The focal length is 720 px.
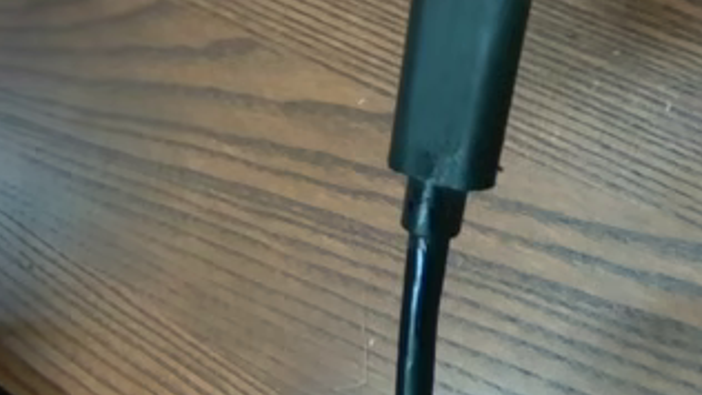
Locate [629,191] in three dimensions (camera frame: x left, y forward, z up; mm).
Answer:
(-83, 209, 2)

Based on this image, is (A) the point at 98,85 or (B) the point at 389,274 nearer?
(B) the point at 389,274

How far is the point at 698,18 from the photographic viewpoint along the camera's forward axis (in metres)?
0.198

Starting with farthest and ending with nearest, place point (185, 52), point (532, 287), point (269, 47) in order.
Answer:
point (185, 52) → point (269, 47) → point (532, 287)

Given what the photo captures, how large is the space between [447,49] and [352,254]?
18.6 centimetres

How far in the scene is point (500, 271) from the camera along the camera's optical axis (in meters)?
0.231

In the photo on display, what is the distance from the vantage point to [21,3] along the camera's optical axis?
340 mm

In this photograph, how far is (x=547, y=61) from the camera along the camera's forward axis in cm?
22.0

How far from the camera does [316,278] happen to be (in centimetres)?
26.8

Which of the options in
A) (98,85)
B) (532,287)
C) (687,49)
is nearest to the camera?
(687,49)

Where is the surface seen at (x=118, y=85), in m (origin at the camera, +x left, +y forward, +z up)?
(0.095, 0.314, 0.046)

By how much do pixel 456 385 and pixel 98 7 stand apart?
0.213 meters

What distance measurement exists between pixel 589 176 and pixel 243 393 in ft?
0.530

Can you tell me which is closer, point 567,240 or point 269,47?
point 567,240

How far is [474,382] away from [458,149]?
175 mm

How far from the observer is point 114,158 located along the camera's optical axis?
317 millimetres

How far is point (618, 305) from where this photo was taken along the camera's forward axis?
0.212 metres

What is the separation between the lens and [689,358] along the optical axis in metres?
0.202

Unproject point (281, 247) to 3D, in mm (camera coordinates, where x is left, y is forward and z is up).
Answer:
(26, 275, -19)

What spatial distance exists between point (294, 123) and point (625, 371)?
144mm

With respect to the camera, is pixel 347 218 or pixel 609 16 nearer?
pixel 609 16

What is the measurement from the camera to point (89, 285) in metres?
0.330

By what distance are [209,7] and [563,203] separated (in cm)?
15.5
